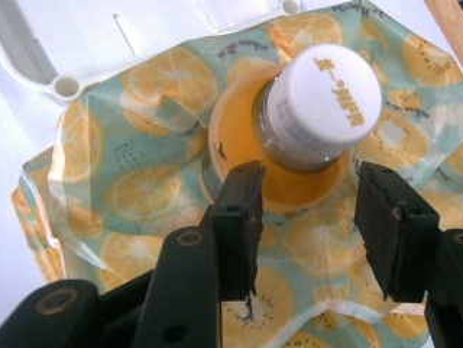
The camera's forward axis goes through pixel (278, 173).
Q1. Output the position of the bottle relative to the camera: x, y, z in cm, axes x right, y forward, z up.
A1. (0.4, 7.3, 1.4)

